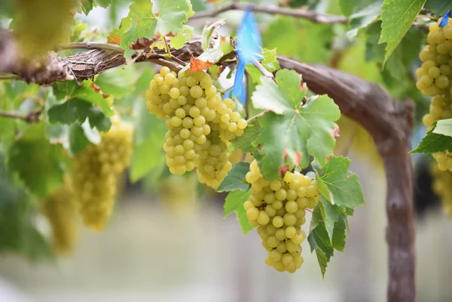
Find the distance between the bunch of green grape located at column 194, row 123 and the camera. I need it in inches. Estimated at 46in.
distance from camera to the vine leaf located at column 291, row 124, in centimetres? It's about 111cm away.
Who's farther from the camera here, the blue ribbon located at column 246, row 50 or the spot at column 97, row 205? The spot at column 97, row 205 is further away.
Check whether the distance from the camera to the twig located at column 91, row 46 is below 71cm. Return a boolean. false
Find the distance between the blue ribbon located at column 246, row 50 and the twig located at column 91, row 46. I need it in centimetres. Around 24cm, point to point.
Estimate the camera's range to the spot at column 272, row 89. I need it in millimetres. About 1118mm from the camera.
